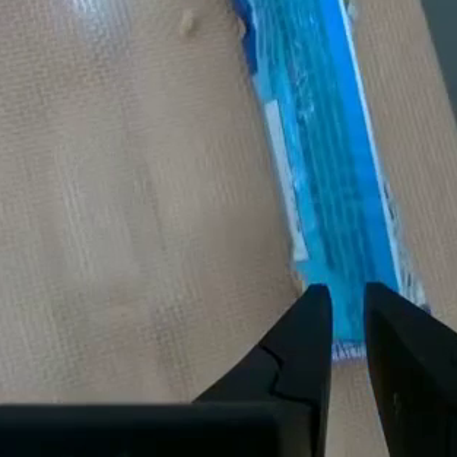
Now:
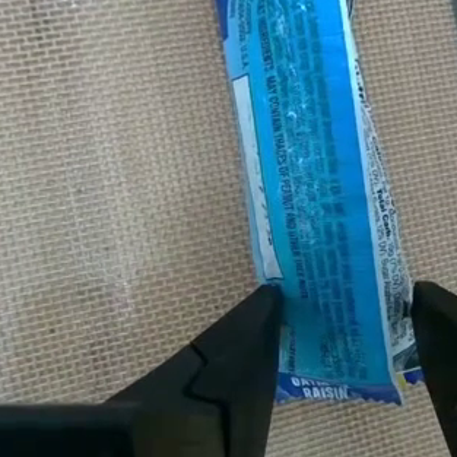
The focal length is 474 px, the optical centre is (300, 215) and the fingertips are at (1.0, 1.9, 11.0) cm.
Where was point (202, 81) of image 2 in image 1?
[233, 108]
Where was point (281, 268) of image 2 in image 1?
[309, 250]
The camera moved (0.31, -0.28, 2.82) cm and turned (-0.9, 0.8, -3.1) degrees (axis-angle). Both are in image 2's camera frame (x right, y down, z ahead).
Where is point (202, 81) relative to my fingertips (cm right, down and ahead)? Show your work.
In image 1: (233, 108)
Lens distortion: small
Without the rotation = (233, 108) rotated by (0.9, -0.8, 3.1) degrees = (232, 96)
Shift in x = 232 - 202 = 30 px
Pixels from centre = 232 - 300 = -68 px
Depth = (focal length × move right - pixels from centre × move ahead) / shift = (474 × 0.31 - (-68) × 2.82) / 30 = (146.94 - (-191.76)) / 30 = 338.7 / 30 = 11.3 cm
Right of the camera = (x - centre x) × depth / focal length = (202 - 300) × 11.3 / 474 = -2.3 cm
Down from the camera = (y - centre y) × depth / focal length = (81 - 215) × 11.3 / 474 = -3.2 cm
From the fingertips = (right, down, depth) - fingertips = (-2.3, -3.2, 11.3) - (1.0, 1.9, 11.0) = (-3.3, -5.1, 0.3) cm
Would the fingertips close on that exact spot? no
